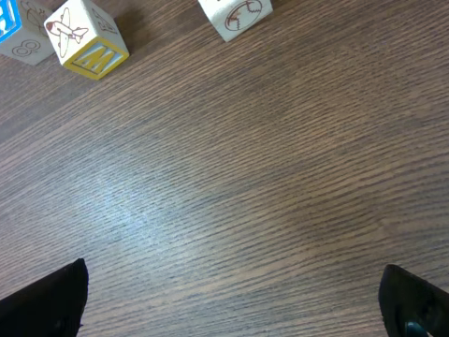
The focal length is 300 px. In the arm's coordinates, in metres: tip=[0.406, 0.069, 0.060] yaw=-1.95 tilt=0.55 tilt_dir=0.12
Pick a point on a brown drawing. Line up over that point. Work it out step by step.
Brown drawing: at (59, 28)
Going straight down, the gripper lands at: (271, 238)
Offset right in the picture ≈ -0.118 m
Offset up in the picture ≈ 0.118 m
Picture right, in the arm's axes = (cos(yaw), sin(yaw)) = (cos(-1.95), sin(-1.95)) = (-0.370, -0.929)
Picture up, in the arm's axes = (-sin(yaw), cos(yaw)) = (0.929, -0.370)
Move = offset right × picture right + offset up × picture up = -0.118 × (-0.370, -0.929) + 0.118 × (0.929, -0.370) = (0.153, 0.066) m
Target = tip + move = (0.406, 0.069) + (0.153, 0.066) = (0.559, 0.135) m
Length of the move = √(0.153² + 0.066²) = 0.167 m
Lined up to begin with (within 0.02 m)? 0.167 ≥ 0.02, so no
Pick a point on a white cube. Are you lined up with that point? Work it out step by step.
White cube: at (233, 14)
Going straight down, the gripper lands at: (271, 238)
Offset right in the picture ≈ -0.017 m
Offset up in the picture ≈ 0.115 m
Picture right, in the arm's axes = (cos(yaw), sin(yaw)) = (cos(-1.95), sin(-1.95)) = (-0.370, -0.929)
Picture up, in the arm's axes = (-sin(yaw), cos(yaw)) = (0.929, -0.370)
Move = offset right × picture right + offset up × picture up = -0.017 × (-0.370, -0.929) + 0.115 × (0.929, -0.370) = (0.113, -0.027) m
Target = tip + move = (0.406, 0.069) + (0.113, -0.027) = (0.519, 0.042) m
Length of the move = √(0.113² + (-0.027)²) = 0.116 m
Lined up (within 0.02 m)? 0.116 ≥ 0.02, so no
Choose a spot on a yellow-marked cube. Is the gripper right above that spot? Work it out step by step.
Yellow-marked cube: at (81, 28)
Going straight down, the gripper lands at: (271, 238)
Offset right in the picture ≈ -0.103 m
Offset up in the picture ≈ 0.116 m
Picture right, in the arm's axes = (cos(yaw), sin(yaw)) = (cos(-1.95), sin(-1.95)) = (-0.370, -0.929)
Picture up, in the arm's axes = (-sin(yaw), cos(yaw)) = (0.929, -0.370)
Move = offset right × picture right + offset up × picture up = -0.103 × (-0.370, -0.929) + 0.116 × (0.929, -0.370) = (0.146, 0.053) m
Target = tip + move = (0.406, 0.069) + (0.146, 0.053) = (0.552, 0.122) m
Length of the move = √(0.146² + 0.053²) = 0.155 m
Lined up (within 0.02 m)? 0.155 ≥ 0.02, so no
